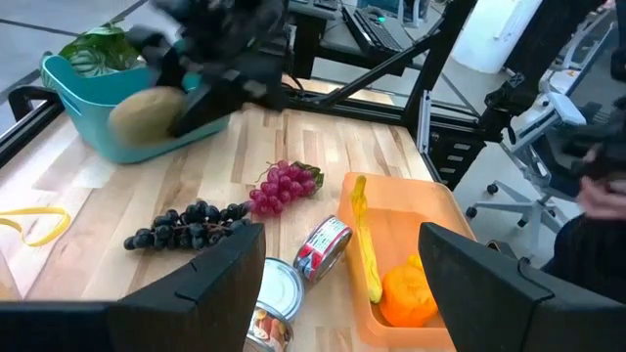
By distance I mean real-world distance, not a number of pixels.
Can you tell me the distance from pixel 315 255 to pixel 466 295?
1.006 feet

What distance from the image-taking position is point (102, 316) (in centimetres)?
3.6

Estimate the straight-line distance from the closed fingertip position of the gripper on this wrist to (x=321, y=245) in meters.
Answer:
0.276

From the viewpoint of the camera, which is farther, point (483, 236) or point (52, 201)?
point (483, 236)

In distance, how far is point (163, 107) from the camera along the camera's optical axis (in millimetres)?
289

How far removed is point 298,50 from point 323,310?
0.835 meters

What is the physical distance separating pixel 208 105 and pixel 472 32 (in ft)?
15.360

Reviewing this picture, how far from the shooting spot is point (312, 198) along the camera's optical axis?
1.789 ft

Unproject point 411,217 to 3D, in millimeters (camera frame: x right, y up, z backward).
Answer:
(171, -68, -564)

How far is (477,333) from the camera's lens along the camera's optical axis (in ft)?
0.246

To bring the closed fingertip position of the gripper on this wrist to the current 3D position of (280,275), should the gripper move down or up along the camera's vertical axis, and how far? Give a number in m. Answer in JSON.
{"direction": "down", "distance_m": 0.097}

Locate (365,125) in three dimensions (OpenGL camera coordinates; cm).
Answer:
(12.3, 13.3, -78.5)

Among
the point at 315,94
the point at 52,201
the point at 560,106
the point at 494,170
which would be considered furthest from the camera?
the point at 494,170

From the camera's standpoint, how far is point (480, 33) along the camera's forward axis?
4.031 metres

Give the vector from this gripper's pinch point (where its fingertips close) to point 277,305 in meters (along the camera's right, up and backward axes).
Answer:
(-0.053, -0.122, -0.242)

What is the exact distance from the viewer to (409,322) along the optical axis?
1.211 feet

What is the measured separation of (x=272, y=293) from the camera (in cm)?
36.1

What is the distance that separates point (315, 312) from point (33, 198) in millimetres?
409

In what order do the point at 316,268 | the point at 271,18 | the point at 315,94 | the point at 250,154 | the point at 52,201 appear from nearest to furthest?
the point at 271,18 < the point at 316,268 < the point at 52,201 < the point at 250,154 < the point at 315,94

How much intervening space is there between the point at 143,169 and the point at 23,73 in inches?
98.35

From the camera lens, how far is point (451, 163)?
903 millimetres

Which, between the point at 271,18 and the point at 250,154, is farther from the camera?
the point at 250,154

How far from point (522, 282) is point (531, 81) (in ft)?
2.863

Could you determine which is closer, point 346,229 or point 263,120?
point 346,229

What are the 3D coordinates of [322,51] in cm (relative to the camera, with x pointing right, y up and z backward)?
(2.1, 40.8, -100.7)

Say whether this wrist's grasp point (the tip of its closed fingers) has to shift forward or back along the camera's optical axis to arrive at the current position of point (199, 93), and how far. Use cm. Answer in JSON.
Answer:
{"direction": "forward", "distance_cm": 19.4}

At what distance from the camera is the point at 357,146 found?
27.81 inches
